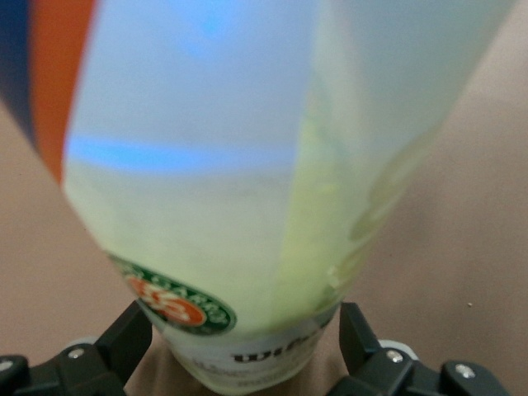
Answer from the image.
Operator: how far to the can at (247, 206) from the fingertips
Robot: Approximately 11.4 centimeters.
